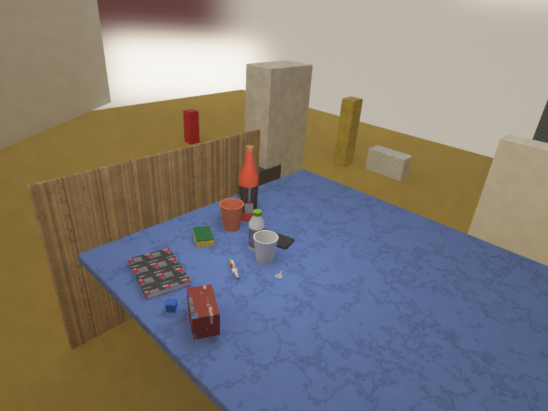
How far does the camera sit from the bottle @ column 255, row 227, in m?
Along the camera's viewing axis, the bottle @ column 255, row 227 is 1.31 m out.
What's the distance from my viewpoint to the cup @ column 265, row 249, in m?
The cup @ column 265, row 249 lies at roughly 1.26 m from the camera.
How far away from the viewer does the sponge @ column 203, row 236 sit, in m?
The camera sees the sponge @ column 203, row 236 at a depth of 1.36 m.
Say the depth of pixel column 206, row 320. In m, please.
The range from the camera to pixel column 206, row 320 is 0.97 m.
